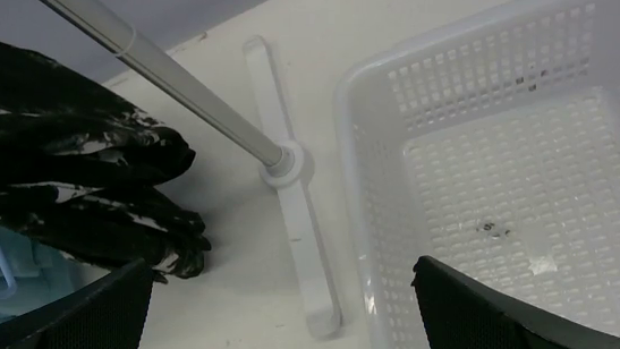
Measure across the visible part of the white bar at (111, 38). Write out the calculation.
Physical size ~ 2.0 cm
Edges: (105, 47), (124, 22)
Size in pixels = sqrt((124 - 105)**2 + (47 - 22)**2) = 31 px
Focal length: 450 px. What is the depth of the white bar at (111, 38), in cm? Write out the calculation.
Depth = focal length * physical size / size in pixels = 450 * 2.0 / 31 = 29.0 cm
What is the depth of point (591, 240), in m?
0.37
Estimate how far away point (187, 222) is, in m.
0.44
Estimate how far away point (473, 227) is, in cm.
40.6
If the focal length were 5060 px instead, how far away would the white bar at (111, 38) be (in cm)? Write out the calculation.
Depth = focal length * physical size / size in pixels = 5060 * 2.0 / 31 = 326.5 cm
